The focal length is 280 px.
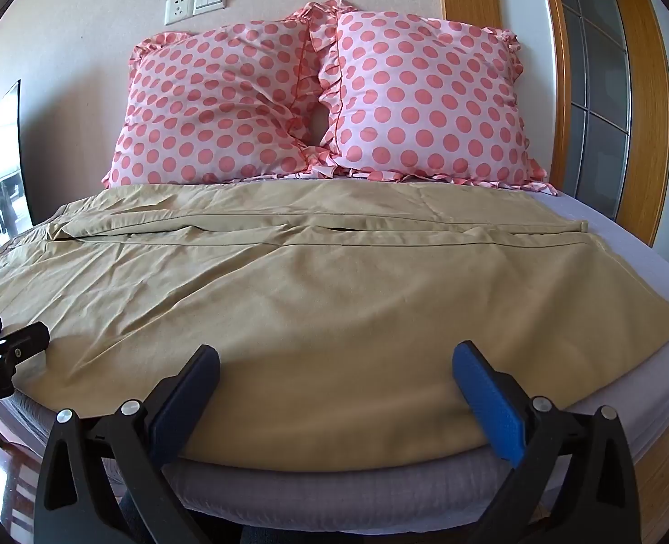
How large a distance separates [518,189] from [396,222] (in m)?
0.346

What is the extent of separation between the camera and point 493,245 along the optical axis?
0.672 ft

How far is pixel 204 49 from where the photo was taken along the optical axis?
39.3 centimetres

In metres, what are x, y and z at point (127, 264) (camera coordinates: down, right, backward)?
(-0.006, -0.180, -0.195)

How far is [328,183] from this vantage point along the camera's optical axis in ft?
1.086

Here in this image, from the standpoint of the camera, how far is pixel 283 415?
0.305 feet

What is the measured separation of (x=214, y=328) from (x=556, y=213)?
449 millimetres

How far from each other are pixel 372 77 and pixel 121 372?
0.496 metres

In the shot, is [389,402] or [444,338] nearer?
[389,402]

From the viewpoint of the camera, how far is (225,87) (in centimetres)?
42.3

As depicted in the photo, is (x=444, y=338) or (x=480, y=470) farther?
(x=444, y=338)

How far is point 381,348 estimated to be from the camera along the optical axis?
0.122m

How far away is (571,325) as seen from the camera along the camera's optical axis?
0.123m

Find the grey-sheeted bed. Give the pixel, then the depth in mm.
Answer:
[346, 494], 68 mm

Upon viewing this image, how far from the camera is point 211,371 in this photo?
99 mm

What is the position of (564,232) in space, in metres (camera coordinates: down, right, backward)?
(-0.043, 0.258, -0.234)

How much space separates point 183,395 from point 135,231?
0.254m

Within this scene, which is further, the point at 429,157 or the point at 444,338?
the point at 429,157
